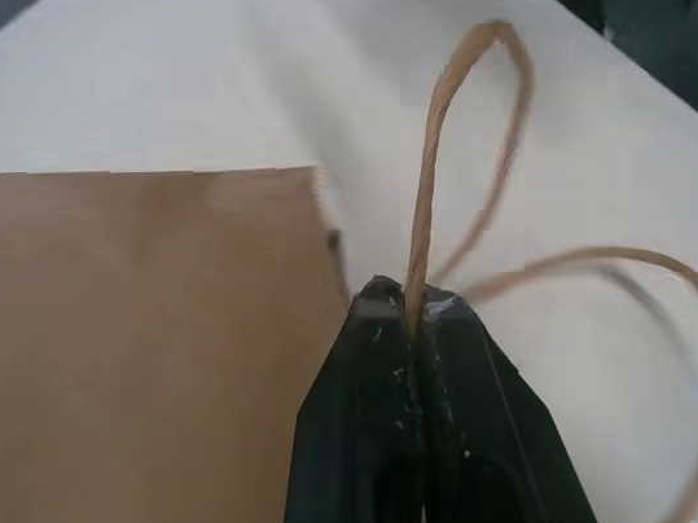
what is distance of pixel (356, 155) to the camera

20.0 centimeters

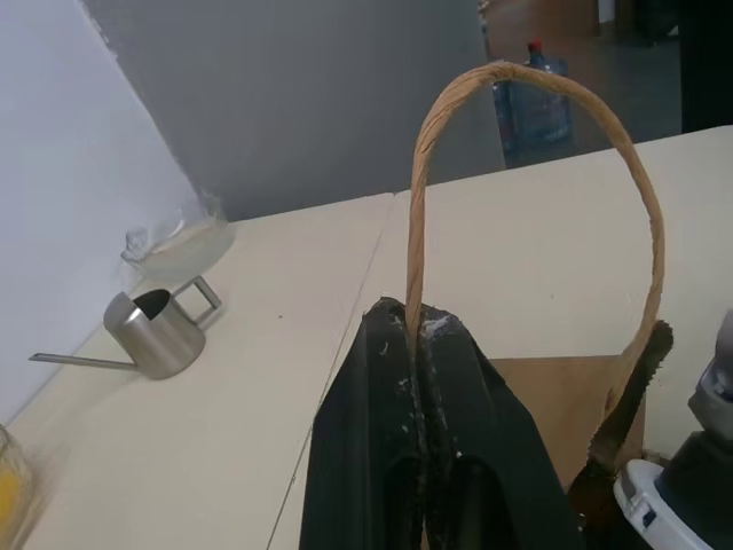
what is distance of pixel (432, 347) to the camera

7.3 centimeters

